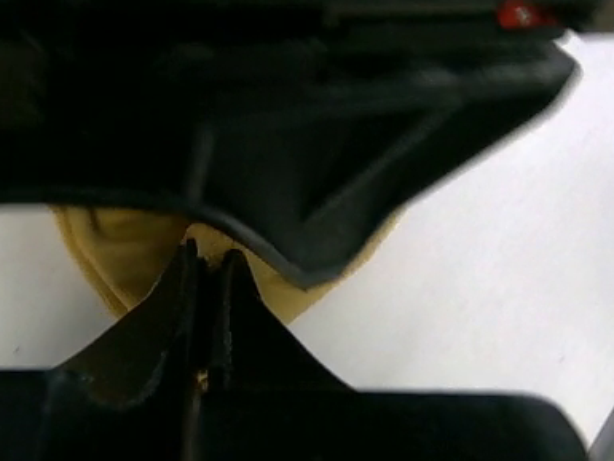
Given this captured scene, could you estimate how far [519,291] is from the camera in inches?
8.46

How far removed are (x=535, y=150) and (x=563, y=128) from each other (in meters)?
0.017

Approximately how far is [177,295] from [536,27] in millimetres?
70

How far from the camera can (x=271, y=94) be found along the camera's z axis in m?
0.067

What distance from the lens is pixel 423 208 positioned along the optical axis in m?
0.198

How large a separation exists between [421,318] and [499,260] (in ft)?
0.121

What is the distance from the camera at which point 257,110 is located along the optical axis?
0.220 ft

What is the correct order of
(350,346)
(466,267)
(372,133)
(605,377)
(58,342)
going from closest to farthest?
(372,133) → (58,342) → (350,346) → (466,267) → (605,377)

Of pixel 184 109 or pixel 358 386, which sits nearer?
pixel 184 109

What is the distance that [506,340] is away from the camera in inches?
8.29

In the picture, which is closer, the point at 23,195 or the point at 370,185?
the point at 23,195

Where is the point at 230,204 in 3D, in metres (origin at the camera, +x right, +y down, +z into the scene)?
(-0.011, -0.004, 0.091)

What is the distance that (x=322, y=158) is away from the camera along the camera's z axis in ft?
0.330

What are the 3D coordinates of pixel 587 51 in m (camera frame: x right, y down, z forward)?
(0.105, -0.067, 0.241)

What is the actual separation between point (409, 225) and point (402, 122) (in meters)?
0.103

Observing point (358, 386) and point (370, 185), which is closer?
point (370, 185)

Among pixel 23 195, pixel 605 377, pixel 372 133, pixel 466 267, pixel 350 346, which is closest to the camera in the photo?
pixel 23 195

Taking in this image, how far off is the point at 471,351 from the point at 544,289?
0.038 metres

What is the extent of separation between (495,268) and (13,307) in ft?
0.482

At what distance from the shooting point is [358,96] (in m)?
0.074

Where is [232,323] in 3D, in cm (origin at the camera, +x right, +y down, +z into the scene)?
(-1.2, 1.4, 9.7)

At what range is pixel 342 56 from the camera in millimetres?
69

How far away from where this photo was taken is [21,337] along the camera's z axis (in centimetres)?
14.0
